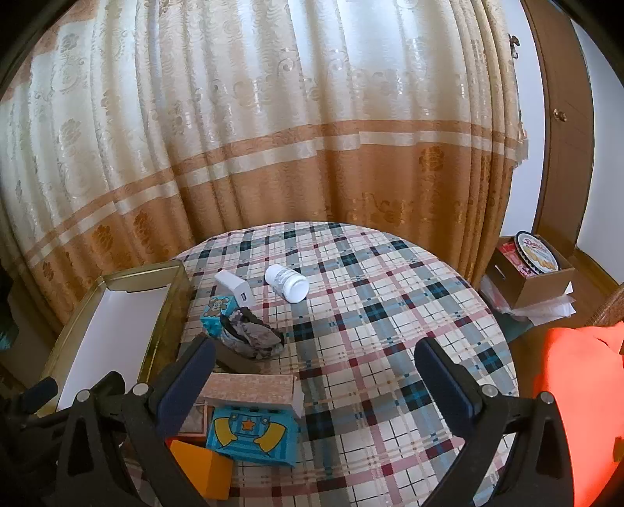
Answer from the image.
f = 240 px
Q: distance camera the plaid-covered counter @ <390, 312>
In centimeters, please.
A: 25.0
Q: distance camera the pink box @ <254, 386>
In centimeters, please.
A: 16.1
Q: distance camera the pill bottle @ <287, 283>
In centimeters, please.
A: 27.3
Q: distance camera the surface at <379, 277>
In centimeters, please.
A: 29.9
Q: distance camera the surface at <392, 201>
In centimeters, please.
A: 59.7
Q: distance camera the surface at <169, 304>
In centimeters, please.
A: 24.9
